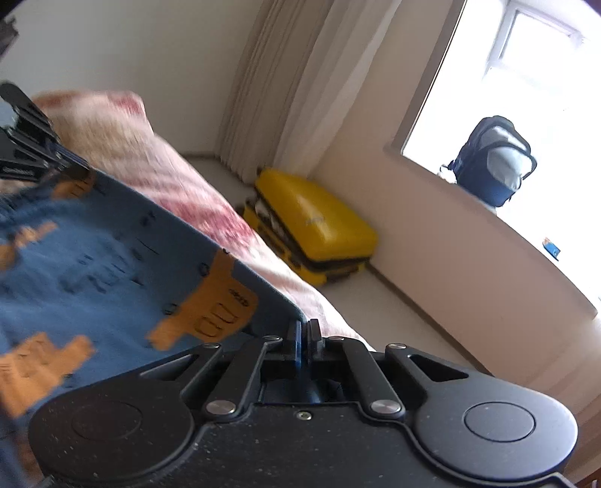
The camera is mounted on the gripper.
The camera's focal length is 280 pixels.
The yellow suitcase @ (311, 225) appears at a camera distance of 1.18 metres.
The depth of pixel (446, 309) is 1.24 metres.
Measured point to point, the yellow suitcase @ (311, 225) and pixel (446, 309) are 0.77 metres apart.
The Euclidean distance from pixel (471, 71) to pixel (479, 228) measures 1.03 metres.
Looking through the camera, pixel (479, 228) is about 1.08 metres away.
